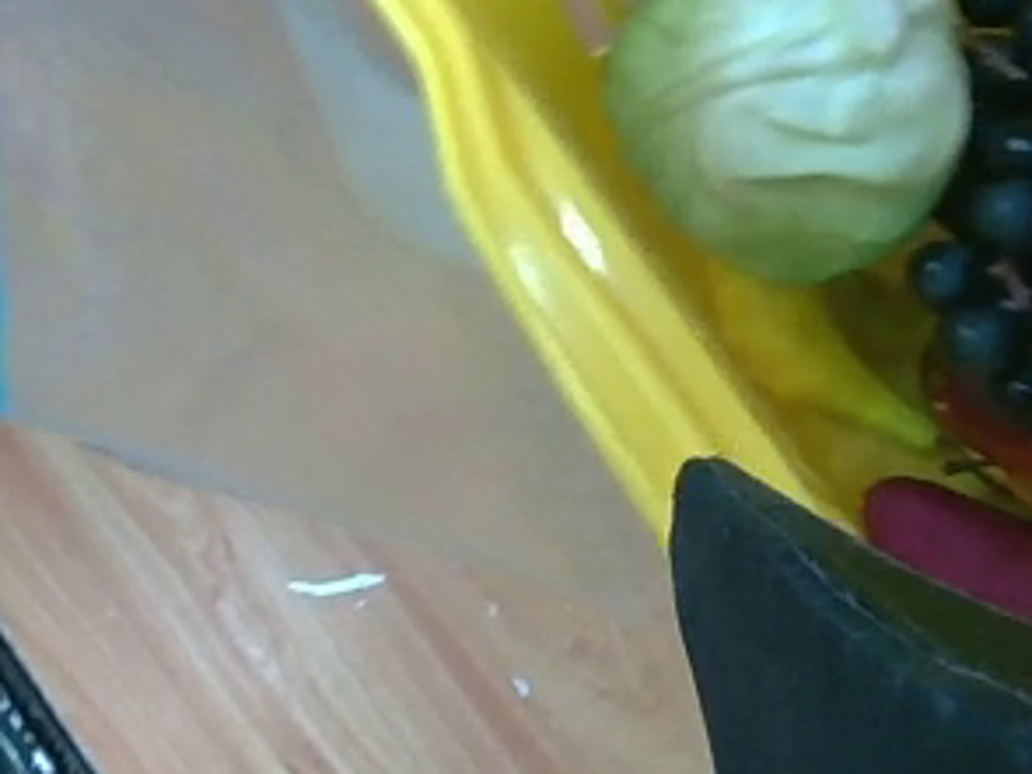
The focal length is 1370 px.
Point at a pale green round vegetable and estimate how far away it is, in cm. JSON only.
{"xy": [788, 85], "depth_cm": 32.3}
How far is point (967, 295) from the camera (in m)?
0.336
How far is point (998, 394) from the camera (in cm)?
33.7
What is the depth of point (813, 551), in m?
0.114
